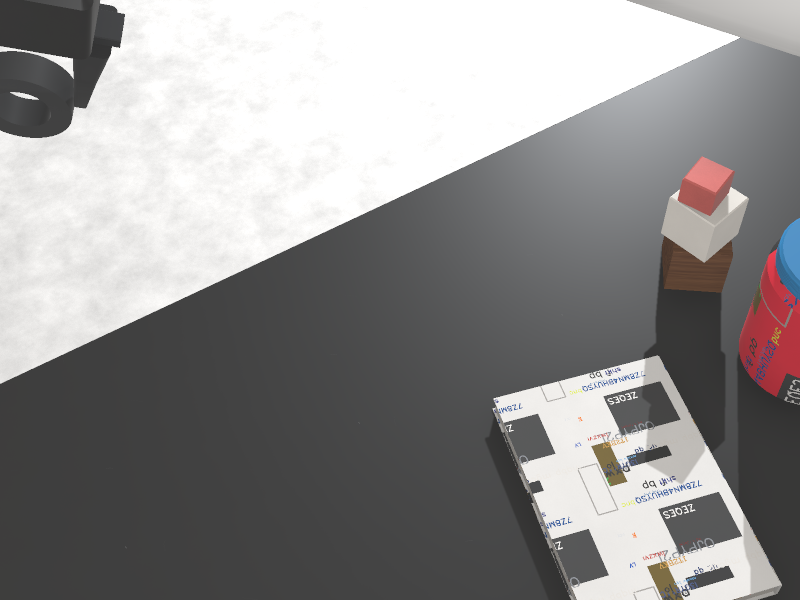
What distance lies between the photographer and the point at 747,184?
95.2 cm

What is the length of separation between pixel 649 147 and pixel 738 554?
0.382 meters

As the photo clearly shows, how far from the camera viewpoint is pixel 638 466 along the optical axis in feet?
2.537

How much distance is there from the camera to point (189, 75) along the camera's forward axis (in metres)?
2.186

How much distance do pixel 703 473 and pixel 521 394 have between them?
134 mm

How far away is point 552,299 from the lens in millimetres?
880

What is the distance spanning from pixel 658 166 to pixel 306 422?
0.377m

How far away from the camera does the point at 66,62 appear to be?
221.6 cm

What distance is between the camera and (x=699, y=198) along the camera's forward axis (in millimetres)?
811

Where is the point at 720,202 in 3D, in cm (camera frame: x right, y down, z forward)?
(22.9, -7.0, 82.3)

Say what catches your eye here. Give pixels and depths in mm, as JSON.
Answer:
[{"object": "book", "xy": [631, 490], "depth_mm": 762}]

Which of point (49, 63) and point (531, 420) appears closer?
point (49, 63)

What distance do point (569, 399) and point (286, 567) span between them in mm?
227

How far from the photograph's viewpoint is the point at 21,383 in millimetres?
841

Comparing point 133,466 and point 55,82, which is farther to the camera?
point 133,466

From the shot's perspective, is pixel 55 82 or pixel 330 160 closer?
pixel 55 82

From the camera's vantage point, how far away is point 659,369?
32.35 inches

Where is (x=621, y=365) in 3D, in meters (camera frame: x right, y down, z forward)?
(0.158, 0.047, 0.825)
